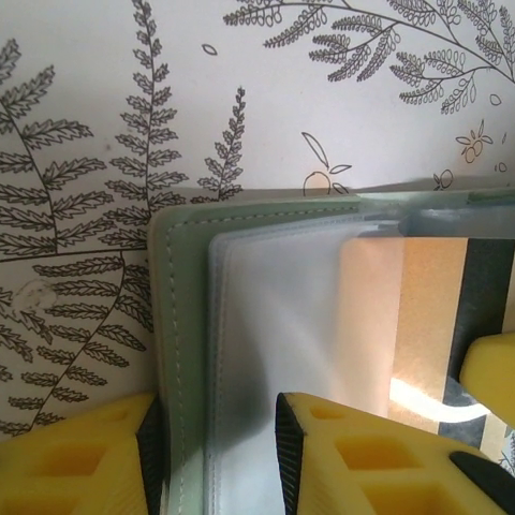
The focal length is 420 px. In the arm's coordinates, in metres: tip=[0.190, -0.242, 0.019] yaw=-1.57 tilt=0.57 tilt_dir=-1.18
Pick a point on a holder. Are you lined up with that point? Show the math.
Holder: pixel (184, 323)
Where the gripper would land: (221, 410)
Offset right in the picture ≈ -0.007 m
Offset up in the picture ≈ 0.021 m
Picture right, in the arm's axes = (cos(yaw), sin(yaw)) = (cos(-1.57), sin(-1.57)) = (0.001, -1.000)
Picture up, in the arm's axes = (-sin(yaw), cos(yaw)) = (1.000, 0.001)
Move = offset right * picture right + offset up * picture up = -0.007 * (0.001, -1.000) + 0.021 * (1.000, 0.001) = (0.021, 0.007) m
Target = tip + move = (0.190, -0.242) + (0.021, 0.007) = (0.211, -0.235) m
Distance to move = sqrt(0.021^2 + 0.007^2) = 0.022 m
Lined up (within 0.02 m)? 0.022 >= 0.02, so no
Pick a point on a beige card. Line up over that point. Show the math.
Beige card: pixel (403, 311)
Where the gripper would land: (221, 410)
Offset right in the picture ≈ 0.057 m
Offset up in the picture ≈ 0.013 m
Picture right, in the arm's axes = (cos(yaw), sin(yaw)) = (cos(-1.57), sin(-1.57)) = (0.001, -1.000)
Picture up, in the arm's axes = (-sin(yaw), cos(yaw)) = (1.000, 0.001)
Move = offset right * picture right + offset up * picture up = 0.057 * (0.001, -1.000) + 0.013 * (1.000, 0.001) = (0.013, -0.057) m
Target = tip + move = (0.190, -0.242) + (0.013, -0.057) = (0.203, -0.299) m
Distance to move = sqrt(0.013^2 + (-0.057)^2) = 0.058 m
Already lined up (within 0.02 m)? 0.058 >= 0.02, so no
